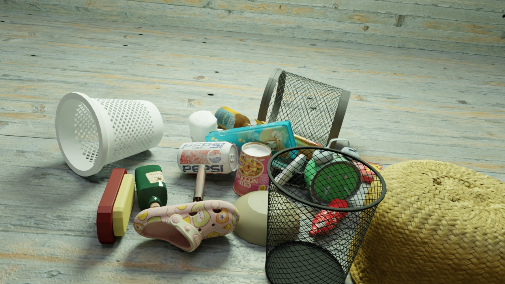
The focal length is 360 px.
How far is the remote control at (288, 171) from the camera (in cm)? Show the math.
Opposite edges: (277, 183), (305, 155)
True span across the line of sight ≈ 9.4 cm
Span in pixels = √((305 − 277)² + (183 − 155)²) = 40 px
Distance from the camera = focal length × true span ÷ span in pixels = 360 × 9.4 ÷ 40 = 84.6 cm
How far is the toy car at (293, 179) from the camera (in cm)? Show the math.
Opposite edges: (280, 184), (306, 184)
True span across the line of sight ≈ 6.4 cm
Span in pixels = 306 − 280 = 26 px
Distance from the camera = focal length × true span ÷ span in pixels = 360 × 6.4 ÷ 26 = 88.6 cm
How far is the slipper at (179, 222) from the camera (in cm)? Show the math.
Opposite edges: (134, 229), (239, 215)
True span across the line of sight ≈ 19.7 cm
Span in pixels = √((239 − 134)² + (229 − 215)²) = 106 px
Distance from the camera = focal length × true span ÷ span in pixels = 360 × 19.7 ÷ 106 = 66.9 cm
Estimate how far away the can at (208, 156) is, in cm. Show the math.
Opposite edges: (177, 157), (238, 157)
True span across the line of sight ≈ 15.1 cm
Span in pixels = 238 − 177 = 61 px
Distance from the camera = focal length × true span ÷ span in pixels = 360 × 15.1 ÷ 61 = 89.1 cm
